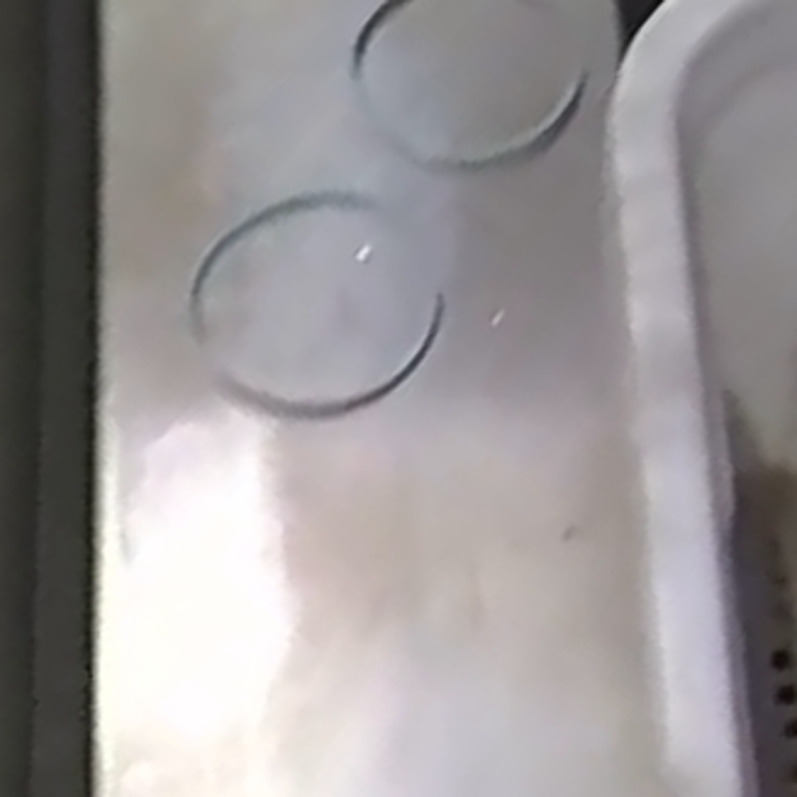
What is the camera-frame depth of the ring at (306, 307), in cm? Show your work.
Edge pixels: (185, 306), (446, 306)
Real size across the line of sight ~ 11.6 cm
Size in the image = 446 - 185 = 261 px
Focal length ~ 1820 px
Distance from the camera = focal length * real size / size in the image = 1820 * 11.6 / 261 = 80.9 cm
